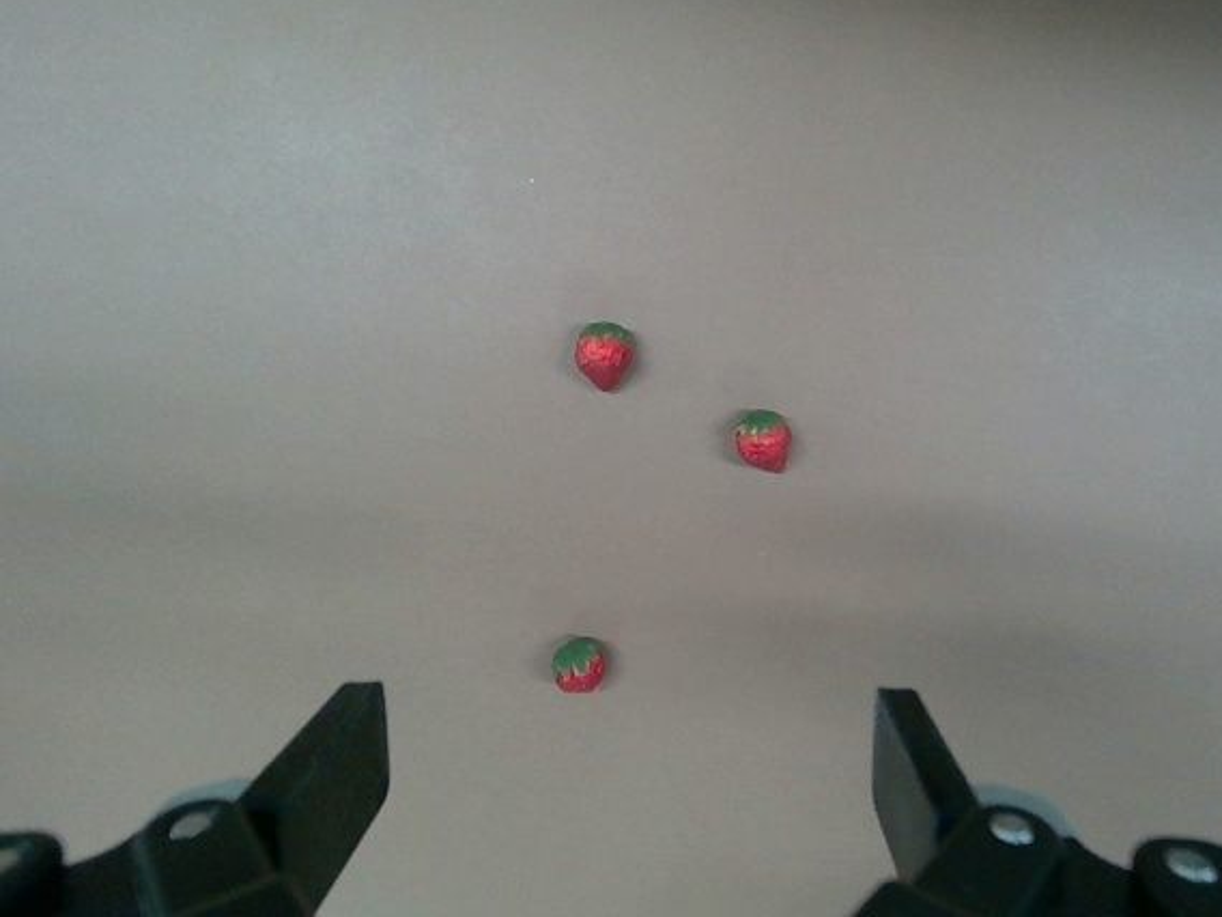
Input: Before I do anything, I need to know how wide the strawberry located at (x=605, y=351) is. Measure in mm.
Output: 34
